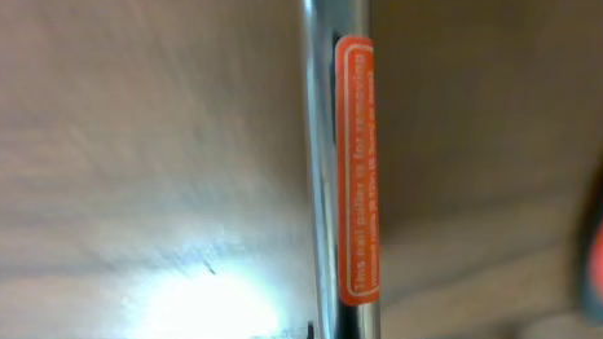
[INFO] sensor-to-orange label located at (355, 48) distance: 6.4 cm
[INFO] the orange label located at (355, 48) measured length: 4.1 cm
